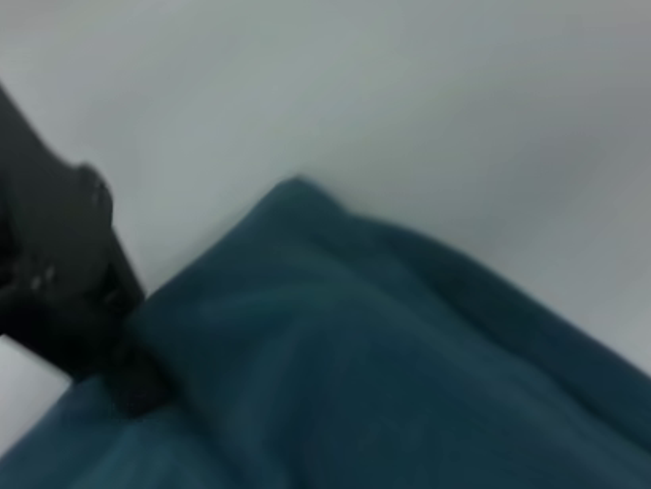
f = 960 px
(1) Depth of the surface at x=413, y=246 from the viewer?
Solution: 35.8 centimeters
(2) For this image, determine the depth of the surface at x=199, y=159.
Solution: 40.7 centimeters
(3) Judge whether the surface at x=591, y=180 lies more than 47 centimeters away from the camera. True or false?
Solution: False
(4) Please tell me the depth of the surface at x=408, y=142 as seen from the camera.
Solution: 39.3 centimeters
